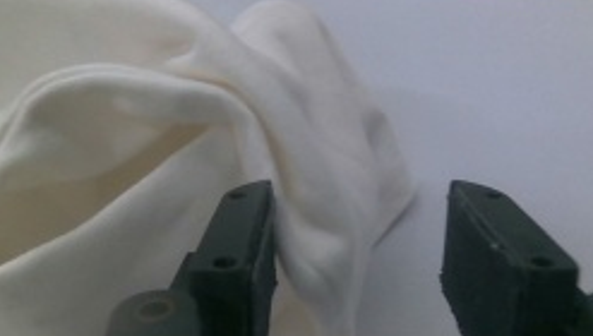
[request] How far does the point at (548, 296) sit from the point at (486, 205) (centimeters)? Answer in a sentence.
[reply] The actual distance between the point at (486, 205) and the point at (548, 296) is close to 2.3 centimeters.
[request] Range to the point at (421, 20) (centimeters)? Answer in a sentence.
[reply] Seen from the camera, the point at (421, 20) lies at a depth of 32.1 centimeters.
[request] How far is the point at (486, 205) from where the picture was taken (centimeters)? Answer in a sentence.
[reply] In camera coordinates, the point at (486, 205) has a depth of 8.8 centimeters.
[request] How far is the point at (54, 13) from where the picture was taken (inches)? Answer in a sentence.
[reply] The point at (54, 13) appears at a camera distance of 5.3 inches.
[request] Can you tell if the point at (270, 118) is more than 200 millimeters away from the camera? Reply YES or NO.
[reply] NO
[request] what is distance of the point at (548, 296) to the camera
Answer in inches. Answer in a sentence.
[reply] Looking through the camera, the point at (548, 296) is about 2.7 inches away.
